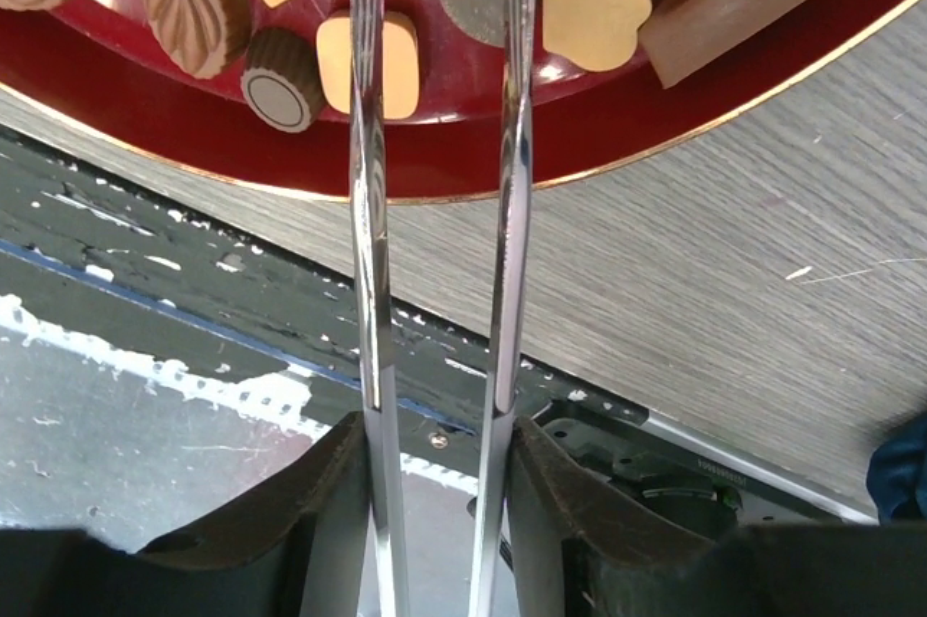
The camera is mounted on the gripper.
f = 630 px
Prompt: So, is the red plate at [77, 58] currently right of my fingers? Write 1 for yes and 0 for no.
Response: 0

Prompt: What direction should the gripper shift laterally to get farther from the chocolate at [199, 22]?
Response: Right.

